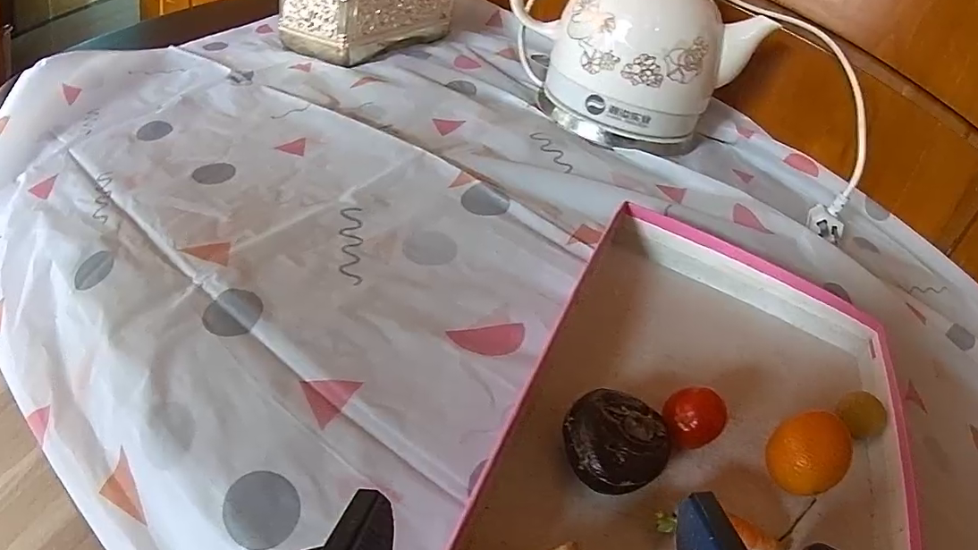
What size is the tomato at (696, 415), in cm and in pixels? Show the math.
Actual size ≈ 2.5 cm
Opposite edges: (684, 388), (709, 443)
Size in the image = √((709 − 684)² + (443 − 388)²) = 60 px
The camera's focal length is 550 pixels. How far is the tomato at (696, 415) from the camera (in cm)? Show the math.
Distance from the camera = focal length × actual size / size in the image = 550 × 2.5 / 60 = 22.9 cm
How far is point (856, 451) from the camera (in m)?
0.258
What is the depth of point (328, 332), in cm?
23.8
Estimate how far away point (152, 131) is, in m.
0.329
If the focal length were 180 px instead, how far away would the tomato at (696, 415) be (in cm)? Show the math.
Distance from the camera = focal length × actual size / size in the image = 180 × 2.5 / 60 = 7.5 cm
